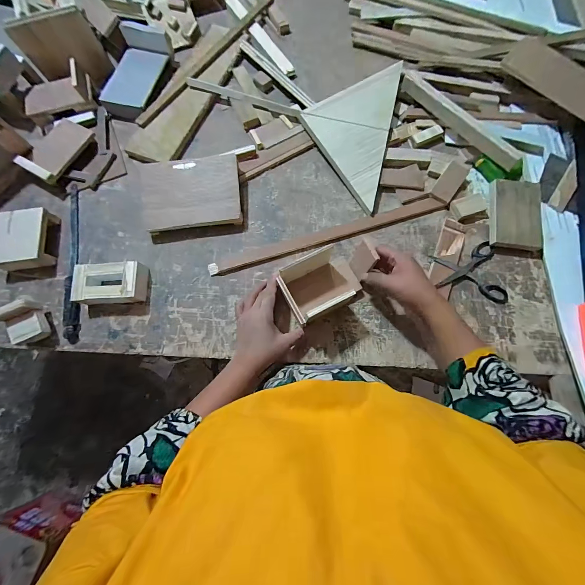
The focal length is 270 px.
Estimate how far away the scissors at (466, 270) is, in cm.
47.4
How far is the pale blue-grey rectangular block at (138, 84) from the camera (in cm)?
57.4
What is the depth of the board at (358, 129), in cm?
53.9
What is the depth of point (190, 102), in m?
0.571
